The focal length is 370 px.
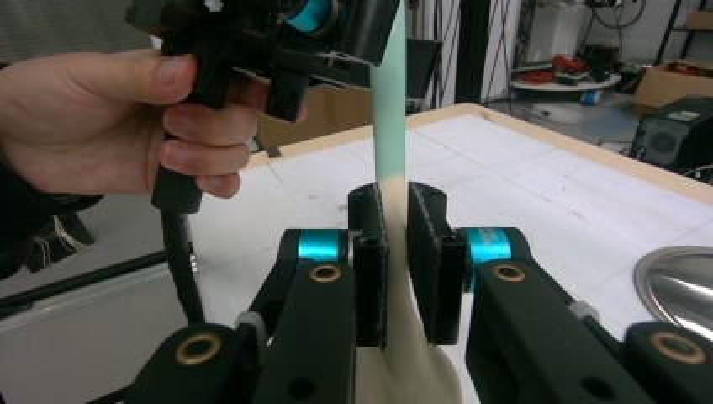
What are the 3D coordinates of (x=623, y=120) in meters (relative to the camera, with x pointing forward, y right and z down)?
(2.354, 1.732, -0.526)

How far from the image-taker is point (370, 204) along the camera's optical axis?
93 mm

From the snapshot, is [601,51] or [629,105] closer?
[629,105]

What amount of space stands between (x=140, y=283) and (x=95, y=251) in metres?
0.367

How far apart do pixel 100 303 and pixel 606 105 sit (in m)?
3.195

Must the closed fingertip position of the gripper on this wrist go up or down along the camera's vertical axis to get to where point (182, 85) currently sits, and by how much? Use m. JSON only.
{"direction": "up", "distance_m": 0.059}

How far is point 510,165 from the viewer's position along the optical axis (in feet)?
1.621

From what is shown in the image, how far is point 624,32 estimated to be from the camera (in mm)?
2874

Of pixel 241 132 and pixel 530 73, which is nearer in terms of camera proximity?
pixel 241 132

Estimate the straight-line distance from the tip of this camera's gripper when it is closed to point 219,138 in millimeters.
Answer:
122

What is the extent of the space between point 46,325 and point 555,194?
152.5cm

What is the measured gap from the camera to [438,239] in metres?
0.075

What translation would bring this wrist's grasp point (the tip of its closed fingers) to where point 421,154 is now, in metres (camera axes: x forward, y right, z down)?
(0.433, 0.088, -0.077)

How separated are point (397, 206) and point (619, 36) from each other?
3.740m

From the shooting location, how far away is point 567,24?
9.002 ft

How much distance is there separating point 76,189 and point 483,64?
4.910 ft

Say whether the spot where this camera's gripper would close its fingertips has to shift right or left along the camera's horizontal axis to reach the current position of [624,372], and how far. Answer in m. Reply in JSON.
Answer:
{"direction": "right", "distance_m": 0.024}

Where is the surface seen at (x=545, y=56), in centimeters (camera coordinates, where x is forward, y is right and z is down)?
(285.5, 148.9, -113.9)

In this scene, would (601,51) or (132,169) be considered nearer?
(132,169)

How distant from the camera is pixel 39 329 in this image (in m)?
1.179

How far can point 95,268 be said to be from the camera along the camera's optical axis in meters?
1.430

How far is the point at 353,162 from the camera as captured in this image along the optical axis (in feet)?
1.767

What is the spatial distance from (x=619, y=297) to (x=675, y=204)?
0.603 ft

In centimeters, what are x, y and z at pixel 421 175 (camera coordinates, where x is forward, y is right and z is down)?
(48.6, 8.6, -3.4)

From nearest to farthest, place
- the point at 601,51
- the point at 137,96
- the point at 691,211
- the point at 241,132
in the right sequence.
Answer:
the point at 137,96 → the point at 241,132 → the point at 691,211 → the point at 601,51

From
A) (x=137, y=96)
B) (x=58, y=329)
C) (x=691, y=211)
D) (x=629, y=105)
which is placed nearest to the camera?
(x=137, y=96)

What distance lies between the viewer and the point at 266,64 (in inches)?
7.51
